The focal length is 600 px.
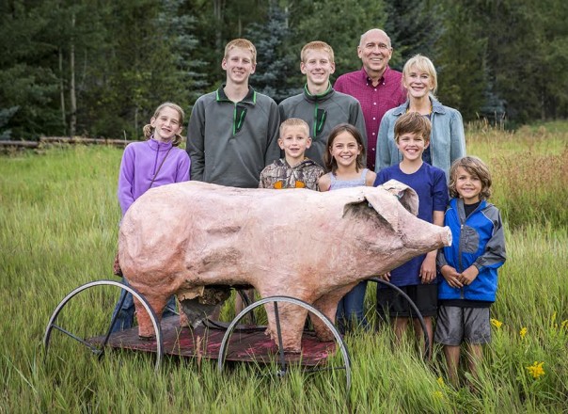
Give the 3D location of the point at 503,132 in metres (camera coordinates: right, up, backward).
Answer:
(3.85, 1.31, -10.59)

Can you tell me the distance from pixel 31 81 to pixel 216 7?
40.3 ft

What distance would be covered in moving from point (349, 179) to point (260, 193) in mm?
808

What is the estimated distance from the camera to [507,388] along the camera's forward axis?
3.04m

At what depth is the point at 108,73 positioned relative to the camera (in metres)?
24.4

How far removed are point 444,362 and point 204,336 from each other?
1440 millimetres

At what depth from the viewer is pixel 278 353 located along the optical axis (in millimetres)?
3250

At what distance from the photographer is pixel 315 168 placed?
3996mm

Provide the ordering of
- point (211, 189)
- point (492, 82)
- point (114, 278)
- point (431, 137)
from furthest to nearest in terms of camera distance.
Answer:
point (492, 82) → point (114, 278) → point (431, 137) → point (211, 189)

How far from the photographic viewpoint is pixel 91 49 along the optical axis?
23.1 meters

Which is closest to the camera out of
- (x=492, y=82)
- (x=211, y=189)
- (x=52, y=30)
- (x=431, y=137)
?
(x=211, y=189)

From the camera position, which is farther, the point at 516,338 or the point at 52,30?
the point at 52,30

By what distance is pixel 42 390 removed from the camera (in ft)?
10.2

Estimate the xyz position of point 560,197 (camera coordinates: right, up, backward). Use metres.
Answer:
(3.12, 0.11, -6.80)

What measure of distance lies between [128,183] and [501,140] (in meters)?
7.90

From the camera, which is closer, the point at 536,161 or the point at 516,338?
the point at 516,338

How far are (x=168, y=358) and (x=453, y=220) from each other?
1874mm

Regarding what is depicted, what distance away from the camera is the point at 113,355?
344 centimetres

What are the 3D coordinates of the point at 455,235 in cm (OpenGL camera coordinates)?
(102, -17, -358)

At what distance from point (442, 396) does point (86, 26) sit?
2194 centimetres

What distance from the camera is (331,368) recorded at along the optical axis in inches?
121

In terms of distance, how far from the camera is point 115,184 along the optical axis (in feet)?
29.1
